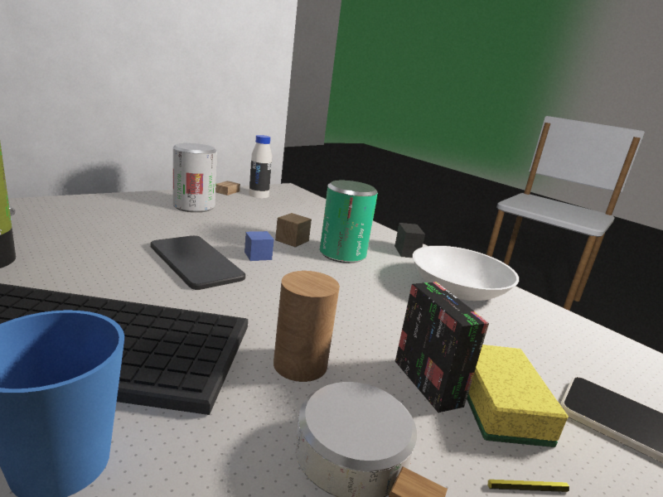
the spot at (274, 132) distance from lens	107.7 centimetres
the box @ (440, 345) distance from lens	37.9 centimetres
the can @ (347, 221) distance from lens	63.9 centimetres
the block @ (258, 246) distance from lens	62.5 centimetres
